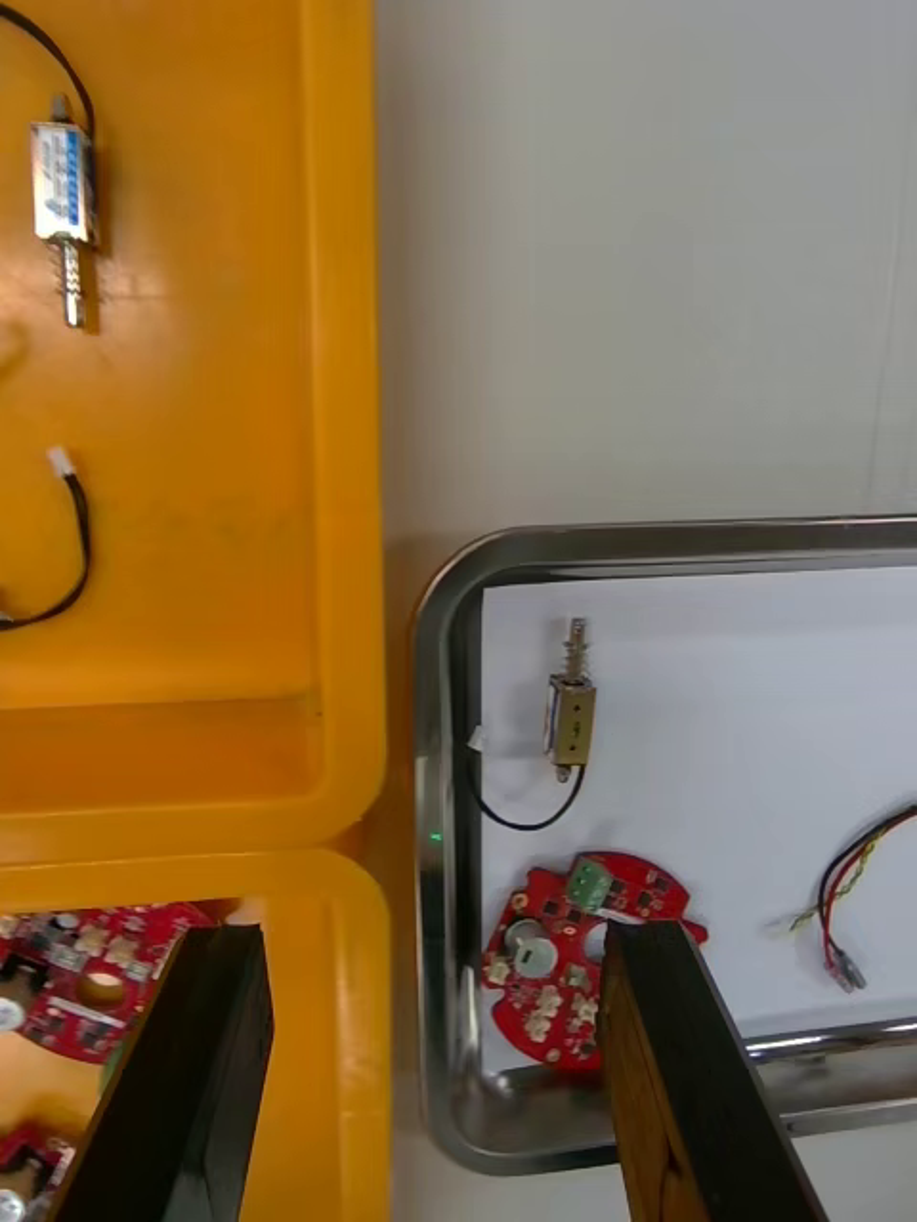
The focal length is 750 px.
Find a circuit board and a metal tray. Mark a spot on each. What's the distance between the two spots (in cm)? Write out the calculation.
Circuit board: at (539, 957), depth ≈ 27.6 cm
Metal tray: at (514, 1121), depth ≈ 29.6 cm
Offset in the image plane ≈ 7.7 cm
Depth offset = 29.6 − 27.6 = 2.0 cm
Distance = √(offset in the image plane² + depth offset²) = √(7.7² + 2.0²) = 8.0 cm
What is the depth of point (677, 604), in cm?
27.9
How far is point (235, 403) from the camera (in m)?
0.242
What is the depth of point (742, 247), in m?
0.255
